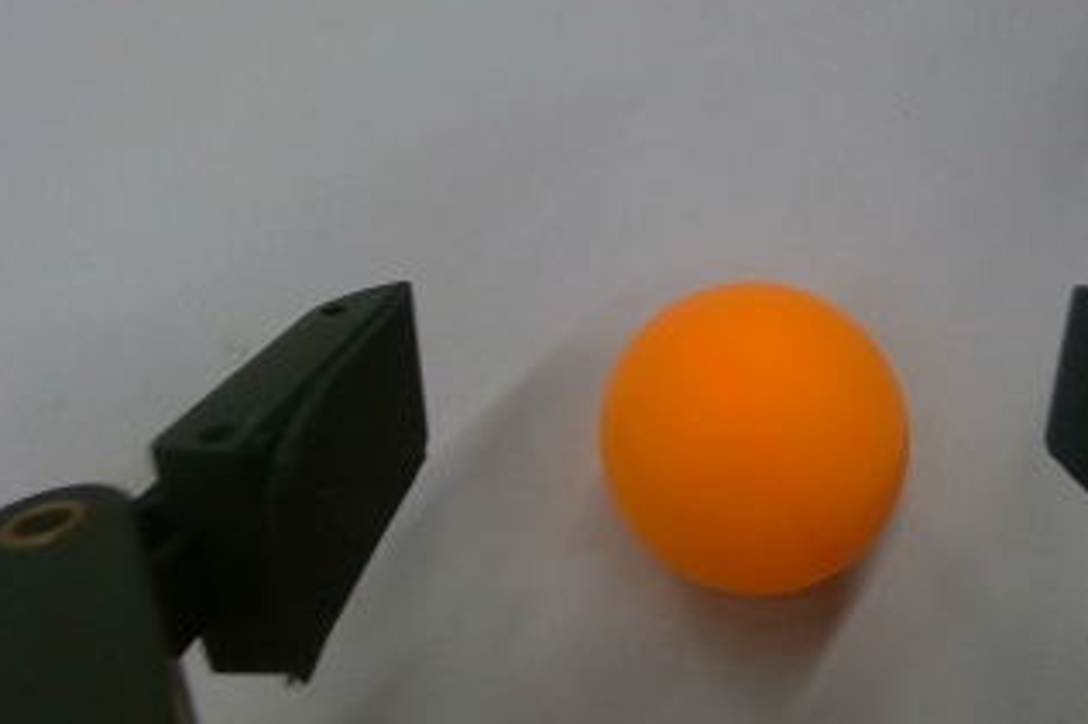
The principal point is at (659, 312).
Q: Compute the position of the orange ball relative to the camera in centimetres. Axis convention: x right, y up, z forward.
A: (1.1, -1.4, 8.3)
